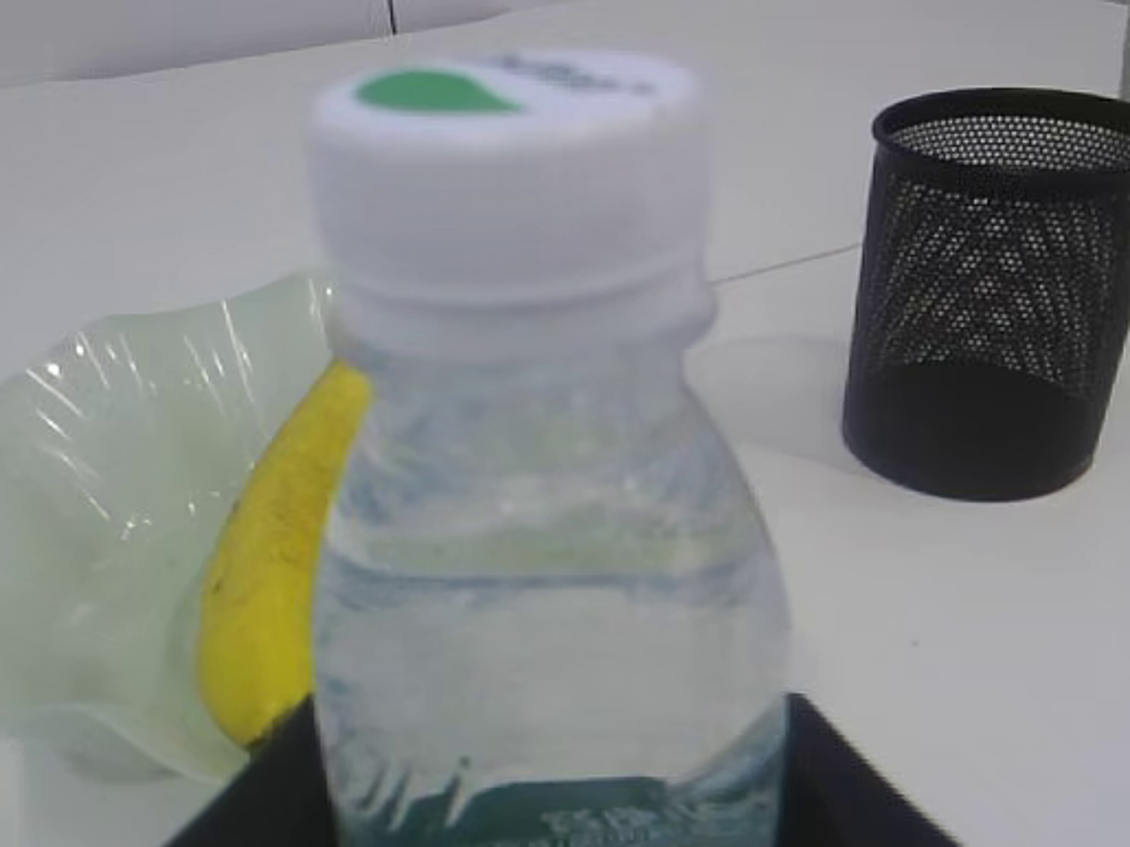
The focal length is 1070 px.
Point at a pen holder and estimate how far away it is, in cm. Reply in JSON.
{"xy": [1008, 284], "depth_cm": 29.9}
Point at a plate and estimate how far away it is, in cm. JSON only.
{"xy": [29, 549], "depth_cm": 29.9}
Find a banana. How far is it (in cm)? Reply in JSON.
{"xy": [273, 567], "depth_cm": 24.0}
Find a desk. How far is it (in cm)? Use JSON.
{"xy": [1063, 723], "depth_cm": 26.4}
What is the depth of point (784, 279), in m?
0.479
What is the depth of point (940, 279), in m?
0.309
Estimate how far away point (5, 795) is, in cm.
26.4
